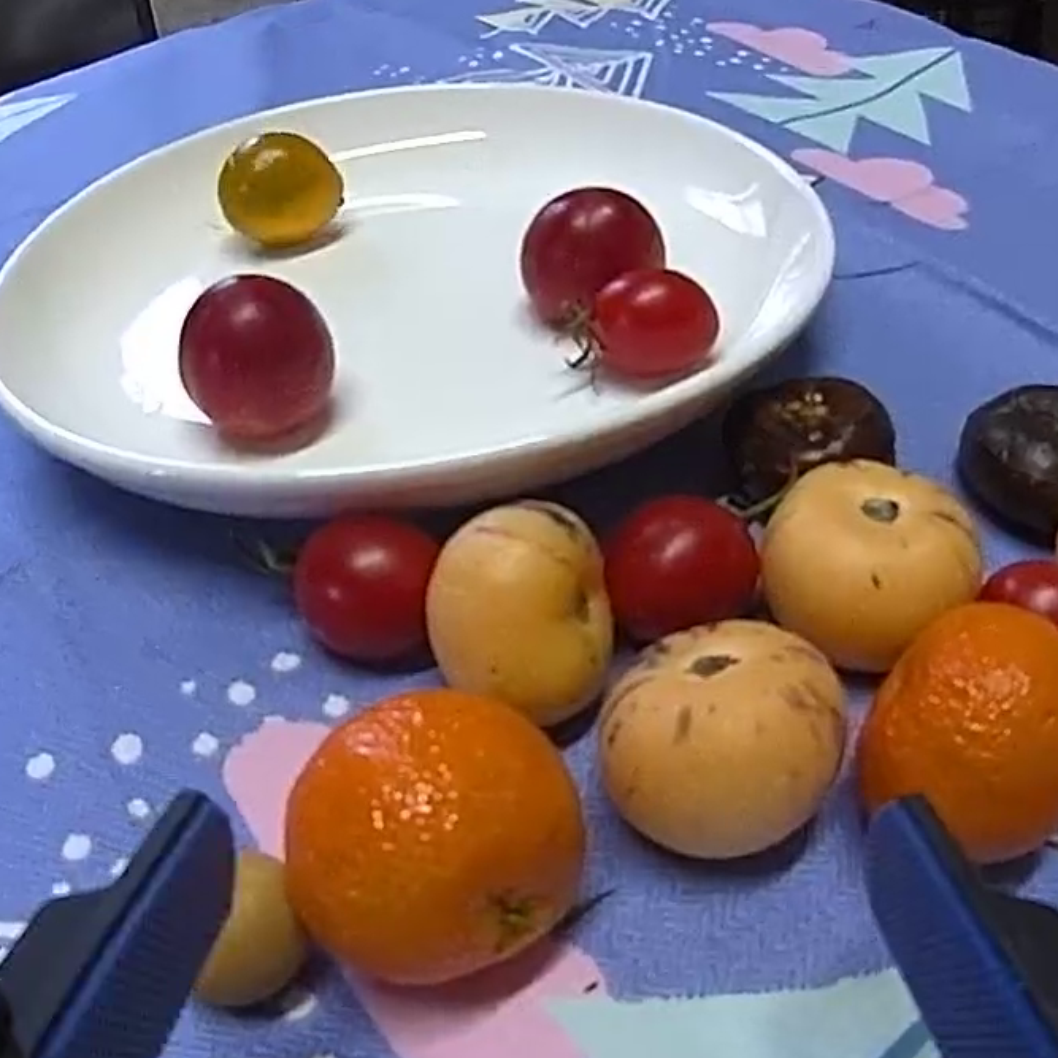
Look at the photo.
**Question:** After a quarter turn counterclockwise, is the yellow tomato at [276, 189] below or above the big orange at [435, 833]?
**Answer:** below

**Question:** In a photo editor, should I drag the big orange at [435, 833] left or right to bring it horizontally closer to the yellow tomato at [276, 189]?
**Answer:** left

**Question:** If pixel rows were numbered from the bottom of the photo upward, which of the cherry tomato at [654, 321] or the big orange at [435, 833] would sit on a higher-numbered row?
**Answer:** the cherry tomato

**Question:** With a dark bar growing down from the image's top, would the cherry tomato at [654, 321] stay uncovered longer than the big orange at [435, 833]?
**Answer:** no

